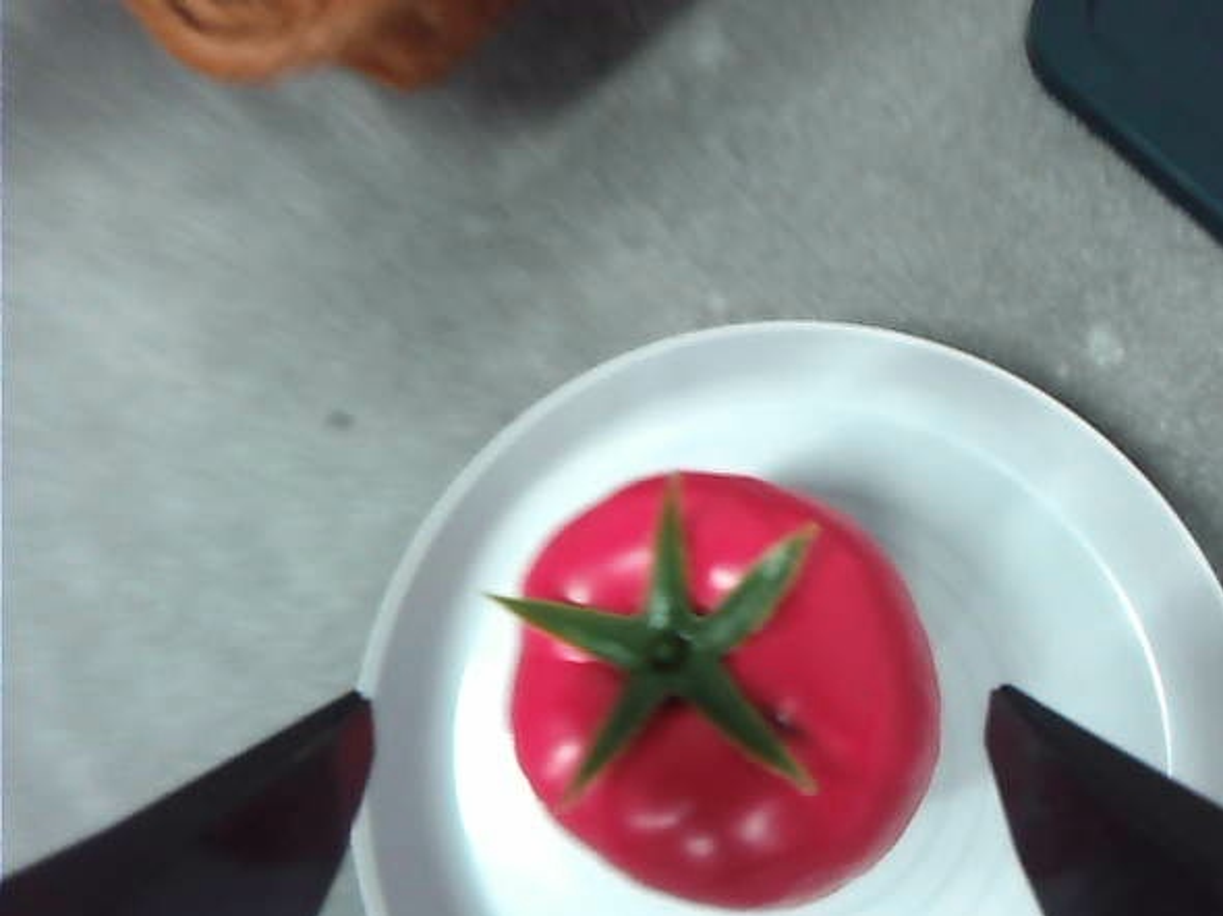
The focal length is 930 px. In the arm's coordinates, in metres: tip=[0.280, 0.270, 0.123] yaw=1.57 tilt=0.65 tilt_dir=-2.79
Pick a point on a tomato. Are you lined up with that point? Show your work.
Tomato: at (720, 687)
Where the gripper would land if lowered vertically: (731, 719)
Error right in the image ≈ -0.002 m
Error up in the image ≈ 0.006 m
Image right, in the arm's axes = (cos(yaw), sin(yaw)) = (cos(1.57), sin(1.57)) = (0.001, 1.000)
Image up, in the arm's axes = (-sin(yaw), cos(yaw)) = (-1.000, 0.001)
Move = error right · image right + error up · image up = -0.002 · (0.001, 1.000) + 0.006 · (-1.000, 0.001) = (-0.006, -0.002) m
Goal = tip + move = (0.280, 0.270) + (-0.006, -0.002) = (0.274, 0.268) m
Length of the move = √((-0.006)² + (-0.002)²) = 0.006 m
Lined up (within 0.02 m)? 0.006 < 0.02, so yes
